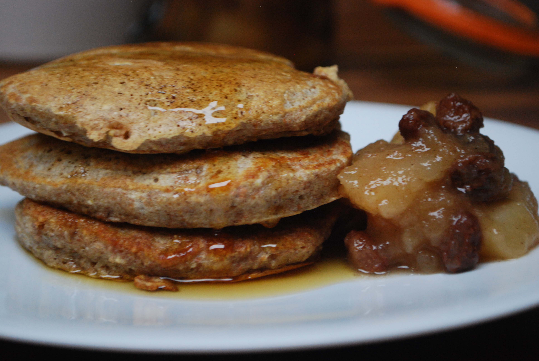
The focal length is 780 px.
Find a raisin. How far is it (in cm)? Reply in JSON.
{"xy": [462, 243], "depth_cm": 22.4}
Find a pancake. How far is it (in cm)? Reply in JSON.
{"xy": [171, 244], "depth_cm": 23.2}
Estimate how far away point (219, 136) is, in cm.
22.3
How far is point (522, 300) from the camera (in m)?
0.194
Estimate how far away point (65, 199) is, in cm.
23.4
